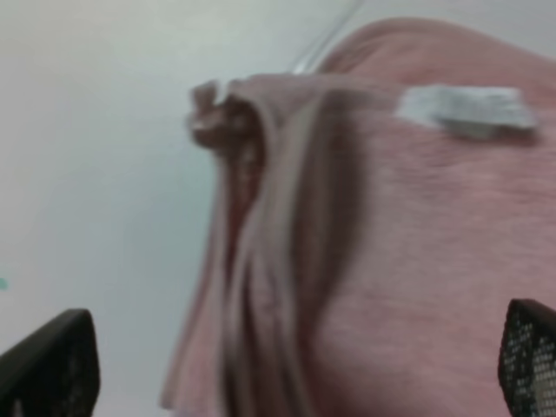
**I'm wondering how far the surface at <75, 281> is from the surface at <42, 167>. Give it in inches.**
2 inches

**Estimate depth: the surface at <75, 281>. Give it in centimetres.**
26 centimetres

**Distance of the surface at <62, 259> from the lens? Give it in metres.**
0.26 metres

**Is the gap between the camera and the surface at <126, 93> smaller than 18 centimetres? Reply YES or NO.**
NO

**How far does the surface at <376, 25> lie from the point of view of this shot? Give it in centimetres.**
21 centimetres

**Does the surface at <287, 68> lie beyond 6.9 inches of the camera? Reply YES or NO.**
YES

